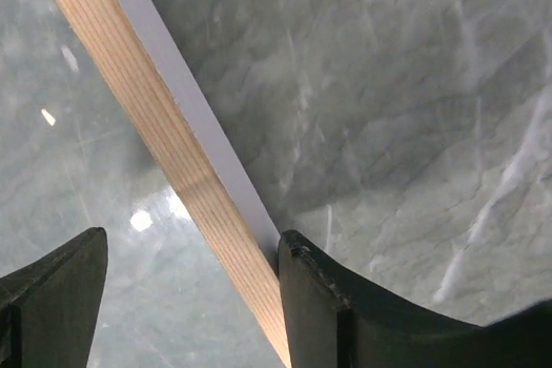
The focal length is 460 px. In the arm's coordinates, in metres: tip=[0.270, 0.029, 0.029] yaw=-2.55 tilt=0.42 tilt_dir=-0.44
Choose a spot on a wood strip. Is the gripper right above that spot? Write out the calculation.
Wood strip: at (242, 241)
Going straight down, the gripper lands at: (206, 205)
Gap right in the image ≈ 0.017 m
Gap up in the image ≈ 0.003 m
Image right, in the arm's axes = (cos(yaw), sin(yaw)) = (cos(-2.55), sin(-2.55)) = (-0.830, -0.558)
Image up, in the arm's axes = (-sin(yaw), cos(yaw)) = (0.558, -0.830)
Move = gap right · image right + gap up · image up = 0.017 · (-0.830, -0.558) + 0.003 · (0.558, -0.830) = (-0.012, -0.012) m
New position = tip + move = (0.270, 0.029) + (-0.012, -0.012) = (0.258, 0.017) m
Distance to move = √((-0.012)² + (-0.012)²) = 0.017 m
Lined up (within 0.02 m)? 0.017 < 0.02, so yes
